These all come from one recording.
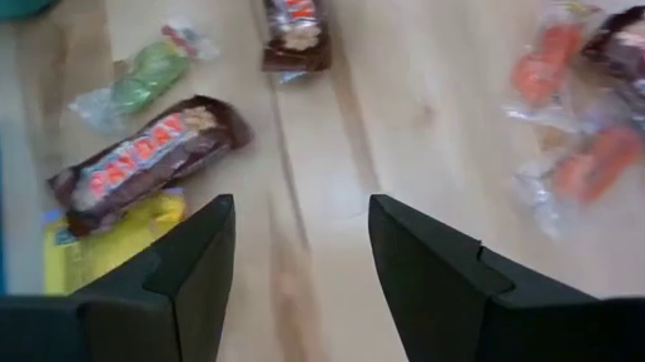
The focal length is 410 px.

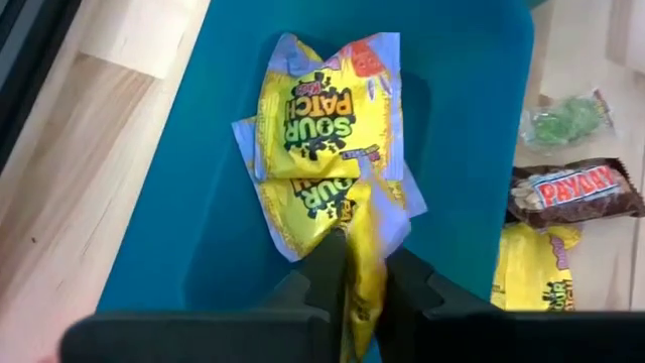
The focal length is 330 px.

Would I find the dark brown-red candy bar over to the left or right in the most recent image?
right
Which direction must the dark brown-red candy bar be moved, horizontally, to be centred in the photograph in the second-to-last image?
right
